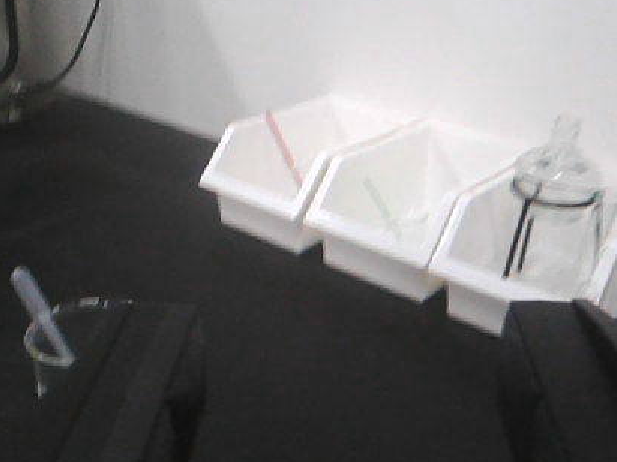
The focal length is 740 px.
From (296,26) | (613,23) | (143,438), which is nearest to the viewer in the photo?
(143,438)

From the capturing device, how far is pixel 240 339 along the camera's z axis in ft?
2.282

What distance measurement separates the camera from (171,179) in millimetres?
1027

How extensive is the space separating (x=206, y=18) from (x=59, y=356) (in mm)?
711

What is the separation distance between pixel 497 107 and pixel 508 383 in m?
0.788

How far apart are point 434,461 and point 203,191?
53.8 cm

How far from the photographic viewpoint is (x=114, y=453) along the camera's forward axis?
86 millimetres

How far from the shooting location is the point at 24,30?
1214 mm

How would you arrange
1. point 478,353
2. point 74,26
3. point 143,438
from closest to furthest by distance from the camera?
point 143,438 → point 478,353 → point 74,26

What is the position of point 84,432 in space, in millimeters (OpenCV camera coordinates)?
(-25, 23, 89)

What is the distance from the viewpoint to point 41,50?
1.417 metres

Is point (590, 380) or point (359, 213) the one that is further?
point (359, 213)

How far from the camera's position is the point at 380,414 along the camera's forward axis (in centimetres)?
60.7

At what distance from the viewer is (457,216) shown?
701 mm

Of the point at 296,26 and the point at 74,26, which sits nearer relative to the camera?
the point at 296,26

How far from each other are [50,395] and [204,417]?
1.724 feet

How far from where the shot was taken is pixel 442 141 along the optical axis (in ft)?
2.976

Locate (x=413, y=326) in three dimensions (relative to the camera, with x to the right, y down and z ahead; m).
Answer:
(0.101, 0.091, 0.718)

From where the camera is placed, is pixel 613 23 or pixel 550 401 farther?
pixel 613 23

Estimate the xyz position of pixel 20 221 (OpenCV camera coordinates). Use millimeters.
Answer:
(-338, -13, 905)

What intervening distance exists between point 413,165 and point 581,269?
0.263 meters

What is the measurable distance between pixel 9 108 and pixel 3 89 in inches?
1.33

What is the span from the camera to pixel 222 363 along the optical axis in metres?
0.662
